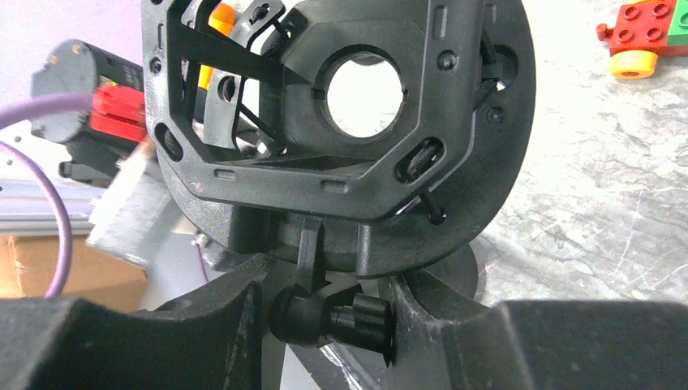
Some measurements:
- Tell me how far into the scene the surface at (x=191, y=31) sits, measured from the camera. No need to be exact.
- 10 cm
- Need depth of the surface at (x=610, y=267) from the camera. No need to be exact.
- 27 cm
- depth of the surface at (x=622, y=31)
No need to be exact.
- 25 cm
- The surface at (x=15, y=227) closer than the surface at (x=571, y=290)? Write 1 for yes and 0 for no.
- 0
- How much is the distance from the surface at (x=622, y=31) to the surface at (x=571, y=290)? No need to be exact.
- 20 cm
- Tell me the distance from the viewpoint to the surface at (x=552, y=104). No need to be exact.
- 31 cm
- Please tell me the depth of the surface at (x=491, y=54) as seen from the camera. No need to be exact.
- 9 cm
